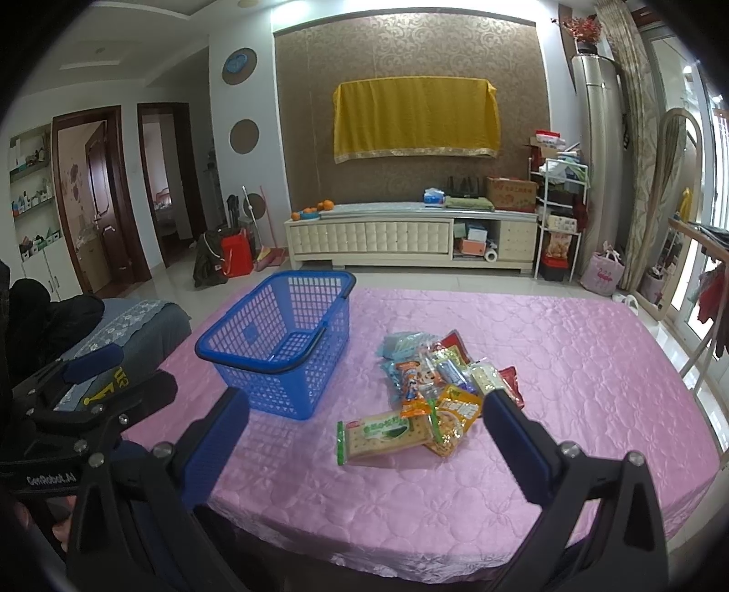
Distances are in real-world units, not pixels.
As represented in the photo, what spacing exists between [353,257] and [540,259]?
50.24 inches

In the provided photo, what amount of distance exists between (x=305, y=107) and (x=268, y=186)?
702 mm

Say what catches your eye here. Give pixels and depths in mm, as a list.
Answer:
- empty blue plastic basket (278,344): 518 mm
- grey-blue covered chair (132,328): 632 mm
- pink tablecloth (570,387): 355 mm
- green-and-white cracker pack (387,435): 312 mm

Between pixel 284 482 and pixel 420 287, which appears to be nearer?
pixel 284 482

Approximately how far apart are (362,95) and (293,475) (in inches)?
80.13

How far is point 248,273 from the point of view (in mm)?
2043

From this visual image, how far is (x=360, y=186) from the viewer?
1929 mm

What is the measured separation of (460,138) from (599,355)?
5.546ft

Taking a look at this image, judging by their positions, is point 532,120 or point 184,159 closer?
point 532,120

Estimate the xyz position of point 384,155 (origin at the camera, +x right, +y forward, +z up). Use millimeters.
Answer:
(126, 1696, 1049)

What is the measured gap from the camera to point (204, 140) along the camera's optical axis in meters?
2.49

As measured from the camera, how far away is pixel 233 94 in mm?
1573

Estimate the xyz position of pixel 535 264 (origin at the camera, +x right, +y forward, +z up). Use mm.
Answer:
(1143, 1625, 298)

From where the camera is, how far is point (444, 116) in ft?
4.84

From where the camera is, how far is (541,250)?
60.94 inches

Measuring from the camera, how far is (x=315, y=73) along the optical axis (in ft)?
4.84

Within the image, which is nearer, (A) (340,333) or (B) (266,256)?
(A) (340,333)

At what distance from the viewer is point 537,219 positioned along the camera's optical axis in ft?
4.85
